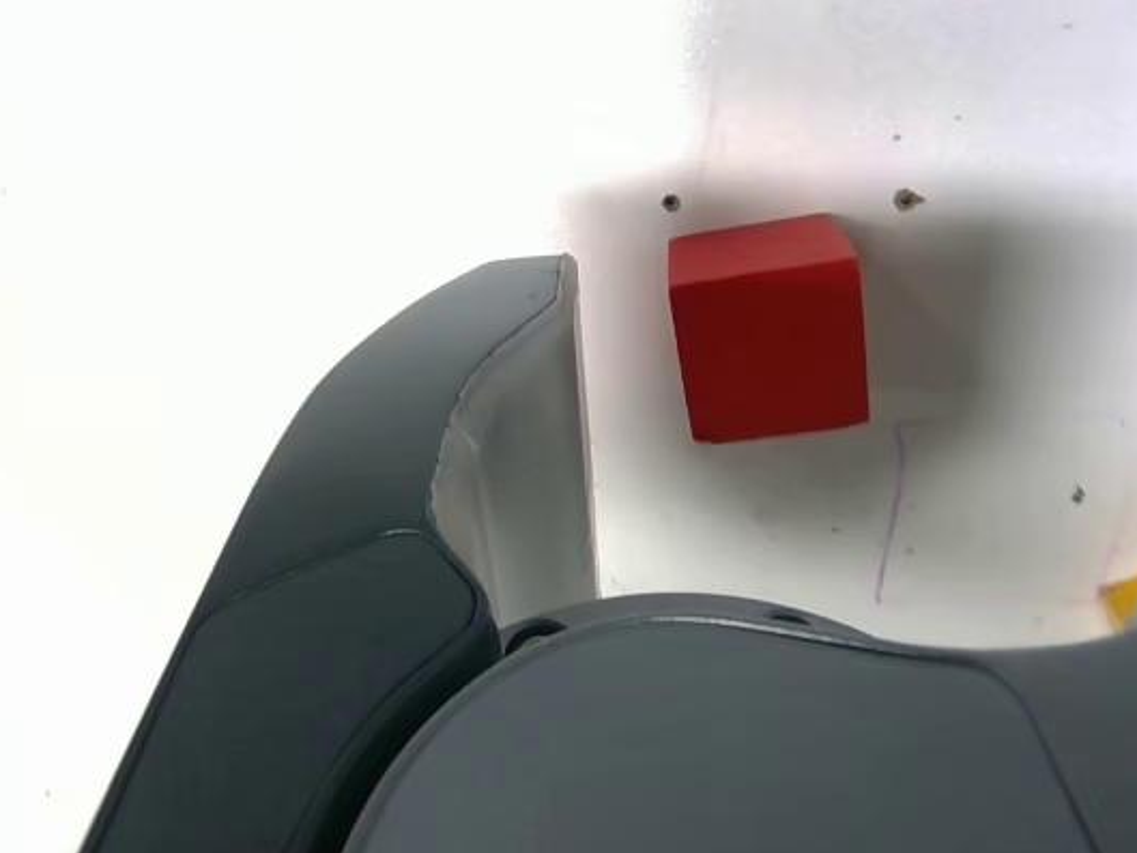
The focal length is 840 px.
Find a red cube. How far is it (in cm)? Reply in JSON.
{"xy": [768, 310], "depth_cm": 18.1}
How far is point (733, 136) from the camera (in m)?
0.204
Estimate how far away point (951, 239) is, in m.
0.207
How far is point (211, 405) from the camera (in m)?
0.252
